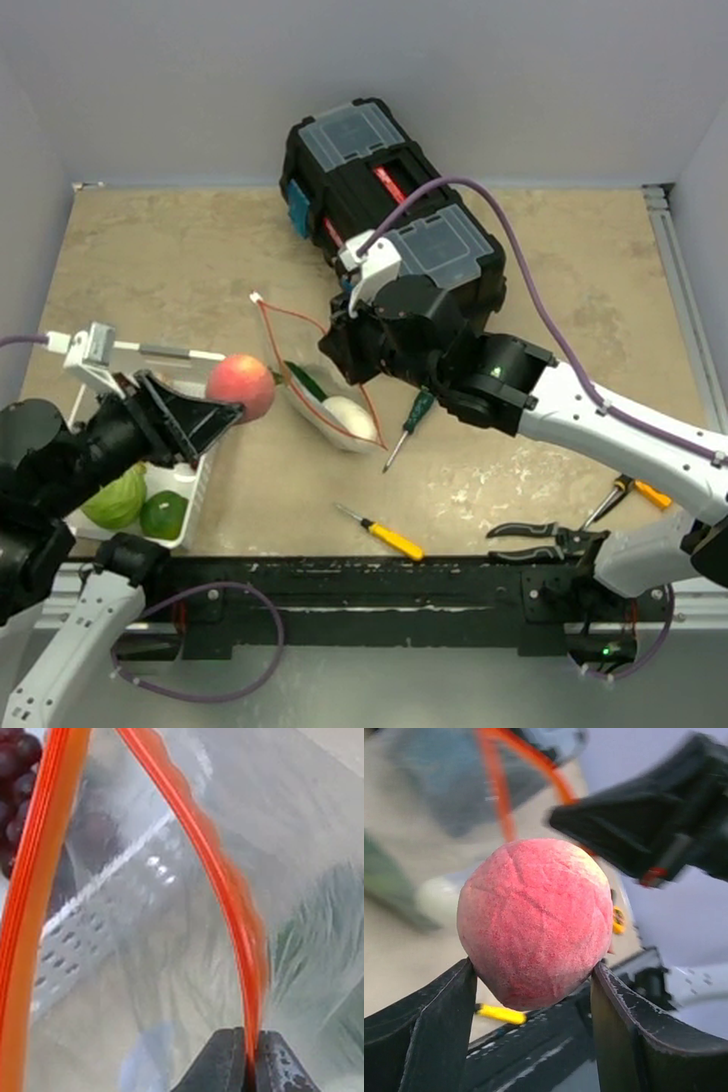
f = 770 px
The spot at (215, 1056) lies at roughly 5 inches from the camera.
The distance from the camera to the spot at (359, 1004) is 16 inches.
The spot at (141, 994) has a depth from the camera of 18 inches.
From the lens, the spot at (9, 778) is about 18 inches away.
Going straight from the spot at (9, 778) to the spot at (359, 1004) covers 9 inches.
